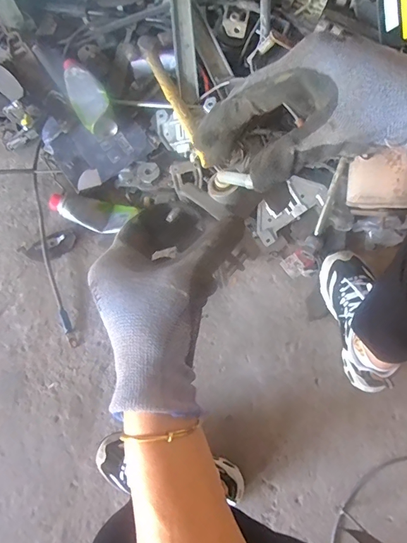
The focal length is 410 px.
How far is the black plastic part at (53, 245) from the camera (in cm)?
86.6
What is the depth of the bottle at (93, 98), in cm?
87.3
